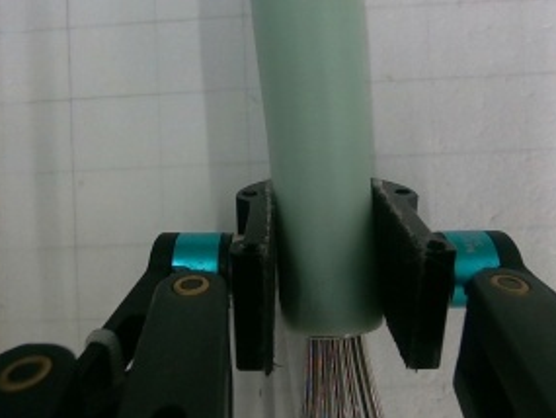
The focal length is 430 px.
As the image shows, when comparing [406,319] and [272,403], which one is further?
[272,403]

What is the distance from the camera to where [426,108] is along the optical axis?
4.30 inches

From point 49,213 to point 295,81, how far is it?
7.7cm

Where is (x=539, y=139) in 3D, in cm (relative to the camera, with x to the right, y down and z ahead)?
(6.7, -1.8, 10.8)

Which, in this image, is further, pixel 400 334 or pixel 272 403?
pixel 272 403

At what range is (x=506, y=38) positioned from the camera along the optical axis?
10.8 cm

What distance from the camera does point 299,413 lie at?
0.103m

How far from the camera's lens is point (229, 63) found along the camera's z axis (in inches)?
4.40

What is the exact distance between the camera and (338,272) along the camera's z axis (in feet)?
0.278

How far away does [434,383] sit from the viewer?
0.110 m

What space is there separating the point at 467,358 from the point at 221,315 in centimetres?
4.2

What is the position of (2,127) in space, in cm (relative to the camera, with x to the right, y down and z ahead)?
(-7.6, -2.2, 11.5)

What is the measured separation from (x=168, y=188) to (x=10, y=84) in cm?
5.3

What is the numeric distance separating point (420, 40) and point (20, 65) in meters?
0.108

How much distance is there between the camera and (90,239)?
0.375 ft

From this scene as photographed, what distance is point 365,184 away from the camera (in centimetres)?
8.8

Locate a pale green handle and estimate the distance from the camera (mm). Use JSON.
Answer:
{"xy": [317, 151], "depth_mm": 85}
